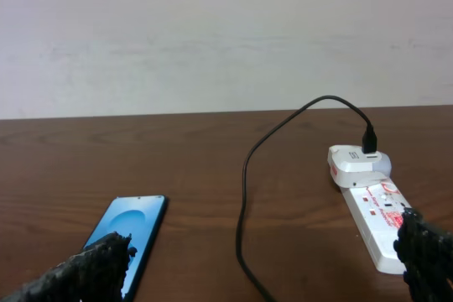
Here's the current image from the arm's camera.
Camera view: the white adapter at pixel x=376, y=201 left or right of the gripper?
Right

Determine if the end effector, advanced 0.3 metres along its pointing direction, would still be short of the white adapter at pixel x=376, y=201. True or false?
False

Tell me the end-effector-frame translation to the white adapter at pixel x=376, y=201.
Right by 0.144 metres; down by 0.116 metres; forward by 0.192 metres

